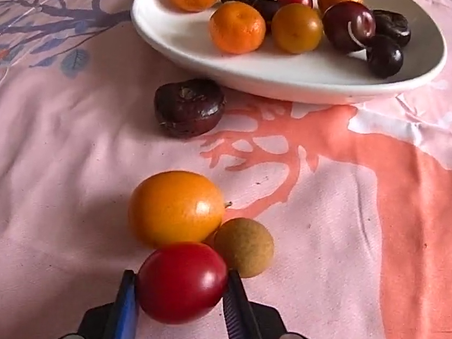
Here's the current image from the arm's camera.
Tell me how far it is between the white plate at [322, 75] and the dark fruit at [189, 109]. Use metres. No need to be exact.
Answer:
Approximately 0.10 m
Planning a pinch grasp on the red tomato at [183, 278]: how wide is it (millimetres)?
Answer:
Approximately 30 mm
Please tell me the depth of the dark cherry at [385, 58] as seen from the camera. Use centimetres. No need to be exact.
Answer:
Approximately 18 cm
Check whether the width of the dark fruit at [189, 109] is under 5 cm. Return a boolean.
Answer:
True
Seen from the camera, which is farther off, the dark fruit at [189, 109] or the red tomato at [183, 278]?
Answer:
The dark fruit
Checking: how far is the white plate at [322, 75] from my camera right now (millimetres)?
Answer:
Approximately 200 mm
